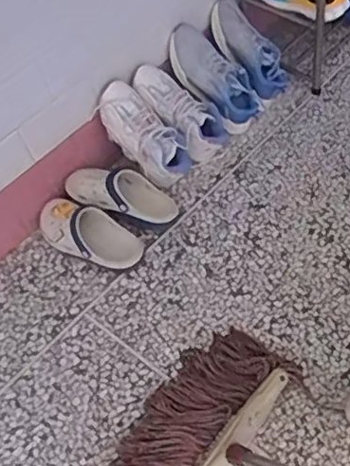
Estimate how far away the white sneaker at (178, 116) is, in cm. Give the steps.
Edge pixels: (144, 64), (216, 154)
Physical size across the line of sight ≈ 35.1 cm
Size in the image = sqrt((216 - 144)^2 + (154 - 64)^2) = 115 px
Focal length ≈ 600 px
Depth = focal length * physical size / size in the image = 600 * 35.1 / 115 = 183.1 cm
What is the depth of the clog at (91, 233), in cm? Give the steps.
Edge pixels: (39, 216), (143, 253)
Physical size across the line of sight ≈ 30.8 cm
Size in the image = sqrt((143 - 39)^2 + (253 - 216)^2) = 110 px
Depth = focal length * physical size / size in the image = 600 * 30.8 / 110 = 168.0 cm
